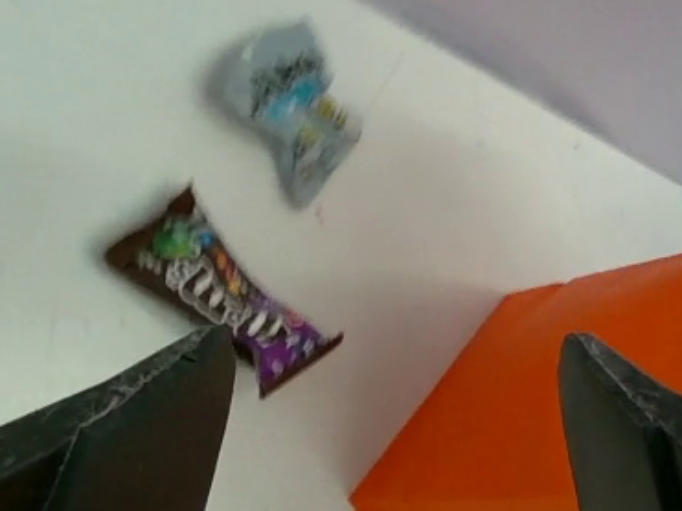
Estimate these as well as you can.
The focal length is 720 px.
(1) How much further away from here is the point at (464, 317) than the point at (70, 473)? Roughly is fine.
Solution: 43 cm
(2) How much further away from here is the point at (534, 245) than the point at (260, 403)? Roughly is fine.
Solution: 17 cm
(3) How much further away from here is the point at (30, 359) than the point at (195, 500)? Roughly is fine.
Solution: 22 cm
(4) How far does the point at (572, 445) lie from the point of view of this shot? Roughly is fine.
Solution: 13 cm
